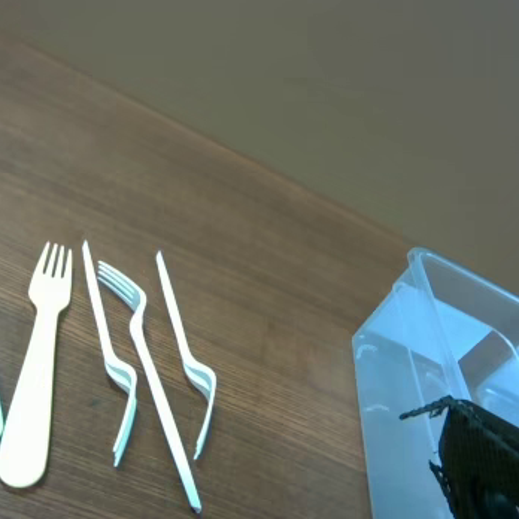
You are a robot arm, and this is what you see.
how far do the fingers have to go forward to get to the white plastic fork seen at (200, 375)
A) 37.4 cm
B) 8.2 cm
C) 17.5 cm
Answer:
C) 17.5 cm
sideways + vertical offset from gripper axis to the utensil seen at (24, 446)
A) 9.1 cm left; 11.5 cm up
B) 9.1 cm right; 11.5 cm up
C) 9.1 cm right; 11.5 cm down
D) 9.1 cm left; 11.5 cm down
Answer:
D) 9.1 cm left; 11.5 cm down
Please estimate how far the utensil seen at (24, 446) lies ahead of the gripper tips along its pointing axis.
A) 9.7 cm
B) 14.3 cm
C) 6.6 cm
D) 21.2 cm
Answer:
A) 9.7 cm
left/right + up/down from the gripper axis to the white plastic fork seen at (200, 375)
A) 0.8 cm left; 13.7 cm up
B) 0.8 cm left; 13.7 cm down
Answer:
B) 0.8 cm left; 13.7 cm down
